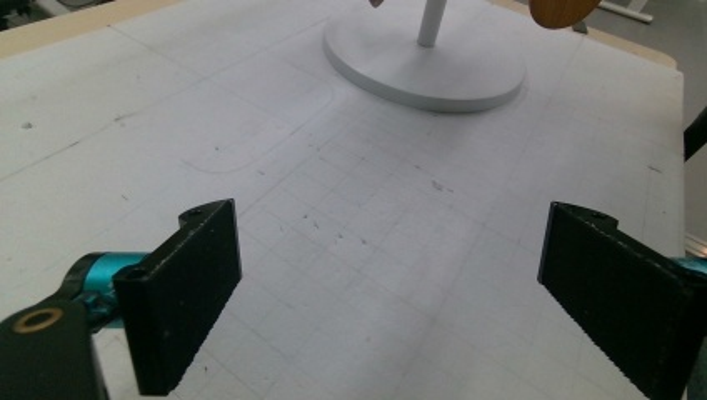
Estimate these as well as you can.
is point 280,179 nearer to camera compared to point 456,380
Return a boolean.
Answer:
False
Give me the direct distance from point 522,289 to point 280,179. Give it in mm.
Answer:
164 mm.
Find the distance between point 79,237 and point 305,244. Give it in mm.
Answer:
124 mm.
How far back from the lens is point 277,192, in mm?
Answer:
234 mm.
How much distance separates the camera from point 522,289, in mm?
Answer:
209 mm.
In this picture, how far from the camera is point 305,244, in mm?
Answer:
211 mm.
